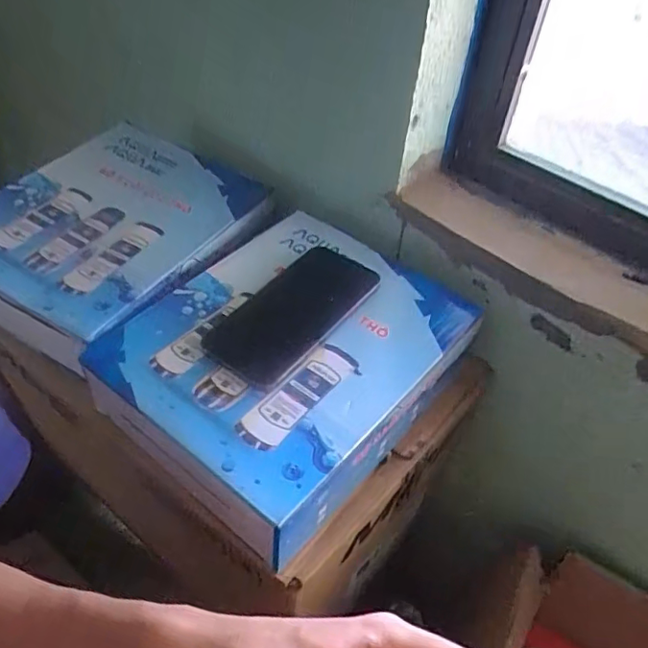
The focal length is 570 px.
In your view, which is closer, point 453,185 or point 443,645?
point 443,645

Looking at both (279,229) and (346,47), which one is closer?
(346,47)

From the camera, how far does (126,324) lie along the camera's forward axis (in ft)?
1.56

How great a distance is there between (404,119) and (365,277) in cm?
18.5

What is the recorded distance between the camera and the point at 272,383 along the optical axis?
1.421 feet

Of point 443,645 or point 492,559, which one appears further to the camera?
point 492,559

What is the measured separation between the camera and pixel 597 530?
1.888 feet

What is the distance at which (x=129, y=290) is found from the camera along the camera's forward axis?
50.4 centimetres

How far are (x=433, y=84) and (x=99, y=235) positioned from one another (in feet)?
1.12

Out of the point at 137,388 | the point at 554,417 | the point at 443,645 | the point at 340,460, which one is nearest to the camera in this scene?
the point at 443,645

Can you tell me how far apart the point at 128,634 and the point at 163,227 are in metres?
0.41

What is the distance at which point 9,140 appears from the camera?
1.938 feet

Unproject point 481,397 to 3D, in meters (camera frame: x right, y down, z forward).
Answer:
(0.160, 0.076, 0.580)

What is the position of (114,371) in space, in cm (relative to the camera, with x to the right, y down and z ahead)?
(-16.4, 3.7, 44.3)

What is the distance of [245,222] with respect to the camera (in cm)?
58.3

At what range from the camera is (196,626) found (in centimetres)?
24.0

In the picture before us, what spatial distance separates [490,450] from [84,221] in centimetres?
47.5

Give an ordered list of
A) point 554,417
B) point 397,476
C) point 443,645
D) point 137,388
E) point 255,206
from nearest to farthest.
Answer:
1. point 443,645
2. point 137,388
3. point 397,476
4. point 554,417
5. point 255,206

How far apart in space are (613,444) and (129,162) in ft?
1.87

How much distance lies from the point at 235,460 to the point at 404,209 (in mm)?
297

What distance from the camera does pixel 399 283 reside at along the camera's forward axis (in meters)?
0.52

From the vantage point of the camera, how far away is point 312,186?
0.85 m

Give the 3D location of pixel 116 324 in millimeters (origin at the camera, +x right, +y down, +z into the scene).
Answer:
(-175, 1, 477)
